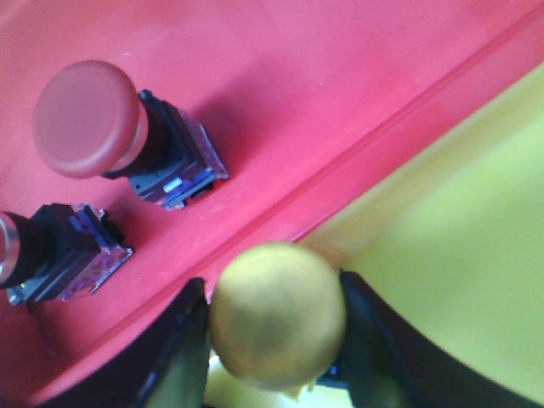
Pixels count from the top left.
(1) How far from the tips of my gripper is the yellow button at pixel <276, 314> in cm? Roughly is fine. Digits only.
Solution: 2
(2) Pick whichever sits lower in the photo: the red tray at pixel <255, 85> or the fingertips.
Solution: the fingertips
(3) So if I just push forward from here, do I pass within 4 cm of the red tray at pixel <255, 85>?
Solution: no
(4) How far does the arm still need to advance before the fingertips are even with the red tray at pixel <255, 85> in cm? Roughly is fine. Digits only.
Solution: 11
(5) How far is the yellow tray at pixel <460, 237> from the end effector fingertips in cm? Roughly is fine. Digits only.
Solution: 9
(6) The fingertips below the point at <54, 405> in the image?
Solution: no
